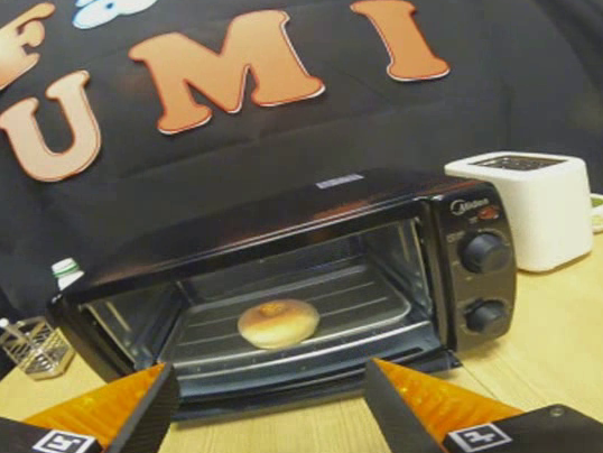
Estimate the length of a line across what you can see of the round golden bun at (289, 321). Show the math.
Actual span ≈ 6.8 cm
Edge pixels: (239, 333), (318, 315)
Span in the image = √((318 - 239)² + (333 - 315)²) = 81 px
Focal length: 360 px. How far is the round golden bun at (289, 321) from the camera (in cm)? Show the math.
Depth = focal length × actual span / span in the image = 360 × 6.8 / 81 = 30.2 cm
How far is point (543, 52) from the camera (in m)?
0.717
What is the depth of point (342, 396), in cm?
28.1
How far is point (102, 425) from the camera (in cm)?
8.7
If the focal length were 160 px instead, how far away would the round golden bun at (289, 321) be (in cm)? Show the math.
Depth = focal length × actual span / span in the image = 160 × 6.8 / 81 = 13.4 cm
